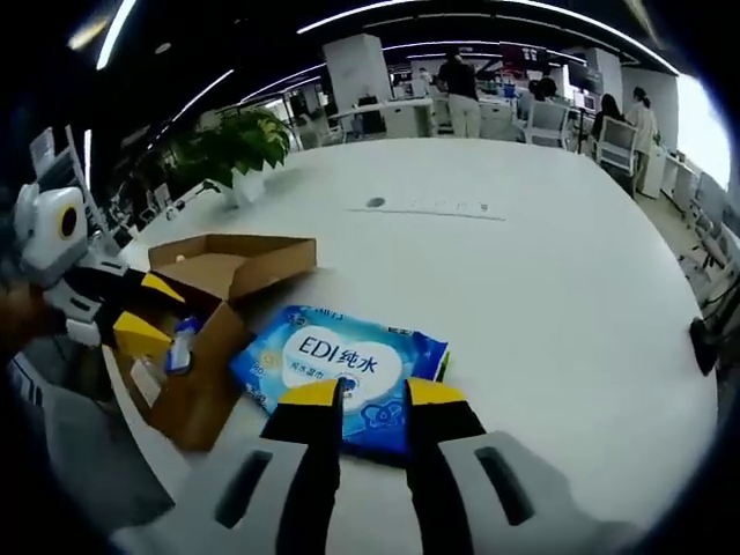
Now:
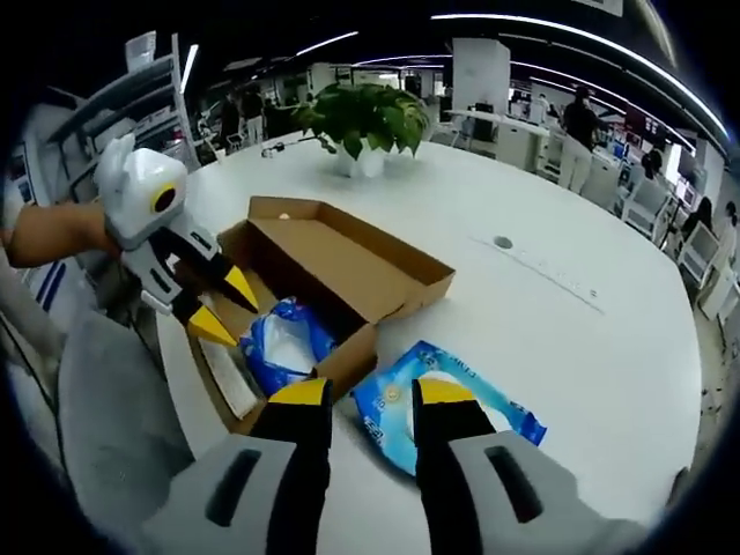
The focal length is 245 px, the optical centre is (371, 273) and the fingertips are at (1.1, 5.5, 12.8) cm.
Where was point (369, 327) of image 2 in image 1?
[225, 306]
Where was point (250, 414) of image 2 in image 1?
[157, 403]
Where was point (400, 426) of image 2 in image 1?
[278, 385]
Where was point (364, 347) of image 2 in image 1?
[229, 326]
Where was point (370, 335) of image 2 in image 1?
[230, 314]
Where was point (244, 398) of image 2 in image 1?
[155, 392]
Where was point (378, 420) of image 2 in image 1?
[258, 384]
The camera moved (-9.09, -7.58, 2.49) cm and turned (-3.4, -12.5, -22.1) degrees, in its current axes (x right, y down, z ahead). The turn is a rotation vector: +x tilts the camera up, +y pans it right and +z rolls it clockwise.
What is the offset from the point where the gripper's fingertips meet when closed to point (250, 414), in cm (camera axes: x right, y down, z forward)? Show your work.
In image 1: (157, 403)
Lens distortion: too large to triangulate
Estimated depth ≈ 16.8 cm
Right of the camera ≈ -10.6 cm
Down from the camera ≈ 12.3 cm
From the fingertips = (right, down, depth) - fingertips = (-10.6, 12.3, 16.8) - (1.1, 5.5, 12.8) = (-11.7, 6.8, 4.0) cm
Between the fingers? no
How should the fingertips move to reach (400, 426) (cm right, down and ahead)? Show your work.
In image 1: (278, 385)
Lens distortion: too large to triangulate
Estimated depth ≈ 17.9 cm
Right of the camera ≈ 2.5 cm
Down from the camera ≈ 13.1 cm
From the fingertips = (right, down, depth) - fingertips = (2.5, 13.1, 17.9) - (1.1, 5.5, 12.8) = (1.4, 7.6, 5.1) cm
Between the fingers? no
